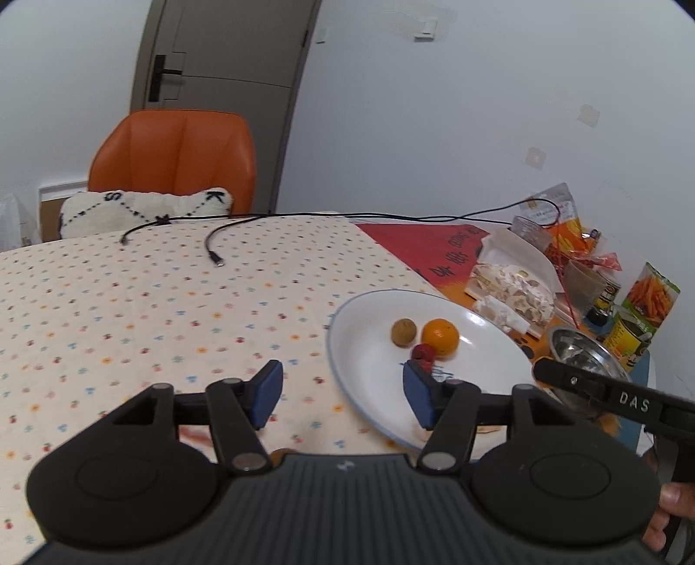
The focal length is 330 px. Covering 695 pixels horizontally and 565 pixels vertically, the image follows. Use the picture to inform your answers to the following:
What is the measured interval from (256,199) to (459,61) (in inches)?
52.28

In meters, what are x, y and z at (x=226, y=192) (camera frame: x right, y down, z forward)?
(-0.292, -0.240, 0.732)

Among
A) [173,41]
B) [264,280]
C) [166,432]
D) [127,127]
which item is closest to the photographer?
[166,432]

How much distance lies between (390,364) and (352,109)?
4.100ft

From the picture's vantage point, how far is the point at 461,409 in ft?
0.28

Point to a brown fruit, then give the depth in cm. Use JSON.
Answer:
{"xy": [404, 333], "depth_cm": 30.3}

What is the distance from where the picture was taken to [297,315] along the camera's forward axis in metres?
0.33

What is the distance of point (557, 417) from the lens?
7.4cm

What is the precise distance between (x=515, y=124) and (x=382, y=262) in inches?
24.86

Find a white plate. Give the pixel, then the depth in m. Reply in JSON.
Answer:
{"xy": [369, 313], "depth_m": 0.313}

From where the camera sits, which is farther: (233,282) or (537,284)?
(537,284)

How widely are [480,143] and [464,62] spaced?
289 mm

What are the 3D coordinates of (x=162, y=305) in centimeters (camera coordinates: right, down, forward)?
(-18.4, 1.5, 28.8)

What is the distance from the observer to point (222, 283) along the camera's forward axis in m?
0.35

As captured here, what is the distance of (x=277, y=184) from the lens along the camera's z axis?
5.899ft

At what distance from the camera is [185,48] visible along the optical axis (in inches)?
41.40

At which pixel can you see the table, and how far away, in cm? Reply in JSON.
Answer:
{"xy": [130, 313], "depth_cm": 26.5}

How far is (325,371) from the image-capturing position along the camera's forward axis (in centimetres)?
27.4

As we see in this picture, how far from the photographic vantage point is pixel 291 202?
1.70 m

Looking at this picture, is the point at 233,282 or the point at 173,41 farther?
the point at 173,41
